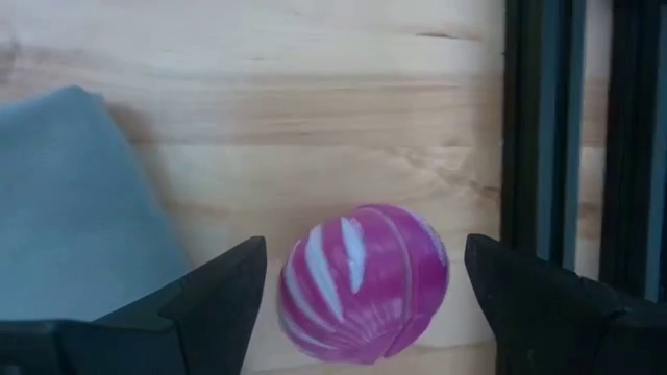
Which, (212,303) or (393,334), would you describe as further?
(393,334)

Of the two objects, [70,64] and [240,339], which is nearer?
[240,339]

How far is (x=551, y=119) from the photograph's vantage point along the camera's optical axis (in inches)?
4.93

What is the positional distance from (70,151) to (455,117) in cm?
13.2

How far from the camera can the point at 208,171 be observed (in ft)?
0.400

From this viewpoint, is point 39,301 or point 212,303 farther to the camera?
point 39,301

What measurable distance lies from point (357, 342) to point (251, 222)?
0.191 feet

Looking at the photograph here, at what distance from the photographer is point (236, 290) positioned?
0.080 m

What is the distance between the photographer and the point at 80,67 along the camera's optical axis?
112 millimetres

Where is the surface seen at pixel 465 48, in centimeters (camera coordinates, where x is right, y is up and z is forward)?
(5.3, 5.8, 13.7)

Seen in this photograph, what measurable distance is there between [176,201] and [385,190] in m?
0.078

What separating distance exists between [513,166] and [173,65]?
0.443 ft

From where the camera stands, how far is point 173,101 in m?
0.118

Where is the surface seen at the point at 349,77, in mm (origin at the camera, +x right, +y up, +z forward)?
(6, 43, 129)

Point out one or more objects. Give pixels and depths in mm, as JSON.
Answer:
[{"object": "black frame rail", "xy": [537, 115], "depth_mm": 126}]

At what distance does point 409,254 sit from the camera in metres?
0.093

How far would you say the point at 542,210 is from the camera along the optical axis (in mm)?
128

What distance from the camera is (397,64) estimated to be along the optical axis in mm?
133
